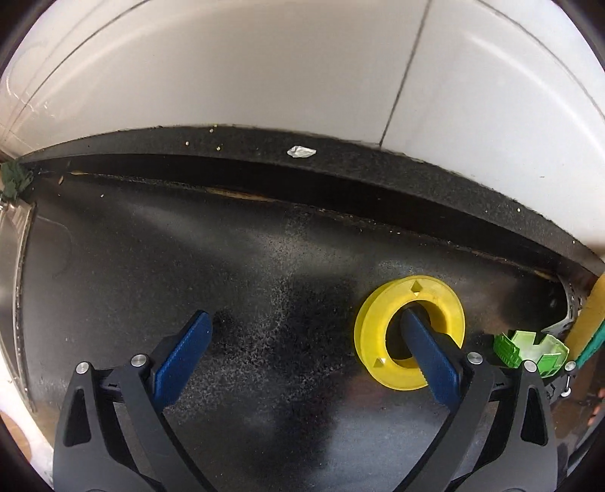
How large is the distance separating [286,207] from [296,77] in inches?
2.84

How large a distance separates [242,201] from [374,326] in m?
0.101

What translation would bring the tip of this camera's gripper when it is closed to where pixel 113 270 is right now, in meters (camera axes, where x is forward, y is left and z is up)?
(0.000, 0.141, 0.016)

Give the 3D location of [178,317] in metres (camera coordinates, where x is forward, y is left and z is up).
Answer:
(0.122, 0.074, -0.044)

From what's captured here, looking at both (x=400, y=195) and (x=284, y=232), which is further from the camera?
(x=284, y=232)

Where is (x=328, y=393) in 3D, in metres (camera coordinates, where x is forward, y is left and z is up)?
(0.109, -0.015, -0.082)

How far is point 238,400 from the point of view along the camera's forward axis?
0.109m

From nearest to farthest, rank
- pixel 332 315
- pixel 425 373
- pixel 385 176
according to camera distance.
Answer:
pixel 425 373 → pixel 385 176 → pixel 332 315

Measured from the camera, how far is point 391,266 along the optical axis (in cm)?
12.3

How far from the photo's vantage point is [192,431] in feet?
0.339

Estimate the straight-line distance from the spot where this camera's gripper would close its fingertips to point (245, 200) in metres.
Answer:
0.070

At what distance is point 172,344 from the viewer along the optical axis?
0.076m

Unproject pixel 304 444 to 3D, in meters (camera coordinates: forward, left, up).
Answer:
(0.101, -0.002, -0.120)

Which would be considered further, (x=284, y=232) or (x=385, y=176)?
(x=284, y=232)

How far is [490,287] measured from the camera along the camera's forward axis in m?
0.114

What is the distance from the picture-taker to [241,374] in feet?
0.371

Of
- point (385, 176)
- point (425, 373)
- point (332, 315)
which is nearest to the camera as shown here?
point (425, 373)

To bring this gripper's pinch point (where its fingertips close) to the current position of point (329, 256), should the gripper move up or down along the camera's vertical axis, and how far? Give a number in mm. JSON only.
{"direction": "up", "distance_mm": 29}

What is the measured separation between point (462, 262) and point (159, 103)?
0.694 ft

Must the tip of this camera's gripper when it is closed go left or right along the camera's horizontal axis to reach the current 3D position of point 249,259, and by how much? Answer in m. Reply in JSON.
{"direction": "left", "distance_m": 0.029}

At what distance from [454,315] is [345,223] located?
7.9 centimetres

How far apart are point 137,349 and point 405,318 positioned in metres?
0.170

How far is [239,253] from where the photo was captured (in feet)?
0.423

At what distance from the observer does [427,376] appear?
0.243 feet

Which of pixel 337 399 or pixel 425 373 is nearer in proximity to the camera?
pixel 425 373

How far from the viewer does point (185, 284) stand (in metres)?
0.126

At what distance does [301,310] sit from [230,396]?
6.9 centimetres
